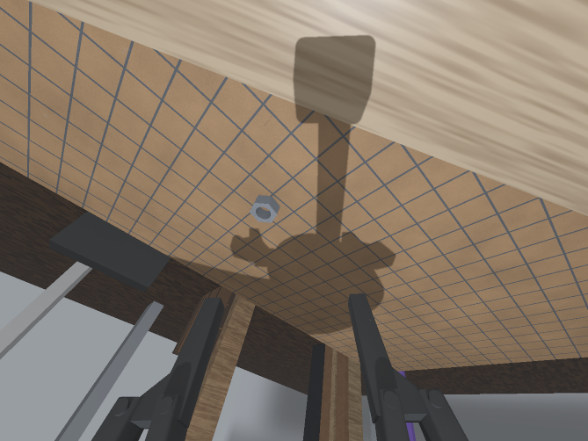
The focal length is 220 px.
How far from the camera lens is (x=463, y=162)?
0.127m

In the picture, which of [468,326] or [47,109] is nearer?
[47,109]

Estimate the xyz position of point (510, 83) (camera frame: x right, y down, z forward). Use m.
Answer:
(0.101, -0.064, 0.099)

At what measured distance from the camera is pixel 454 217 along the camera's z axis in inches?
6.15

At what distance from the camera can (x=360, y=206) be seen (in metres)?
0.165

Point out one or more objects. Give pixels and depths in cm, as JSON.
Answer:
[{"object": "nut", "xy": [262, 213], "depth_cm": 18.1}]

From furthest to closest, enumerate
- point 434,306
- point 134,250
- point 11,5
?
point 134,250 → point 434,306 → point 11,5

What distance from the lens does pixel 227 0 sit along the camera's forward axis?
0.099 metres

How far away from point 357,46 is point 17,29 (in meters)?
0.185

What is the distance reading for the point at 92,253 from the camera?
116.8 centimetres

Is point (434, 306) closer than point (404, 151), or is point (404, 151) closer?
point (404, 151)

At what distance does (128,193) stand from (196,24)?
0.501ft

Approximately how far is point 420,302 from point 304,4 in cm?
26.6

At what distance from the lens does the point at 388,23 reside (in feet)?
0.308

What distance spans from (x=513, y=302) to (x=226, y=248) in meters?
0.289

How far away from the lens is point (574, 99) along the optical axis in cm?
9.9

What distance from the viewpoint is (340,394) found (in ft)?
4.268

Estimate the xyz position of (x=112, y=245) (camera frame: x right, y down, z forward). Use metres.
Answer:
(-0.989, 0.136, 1.238)
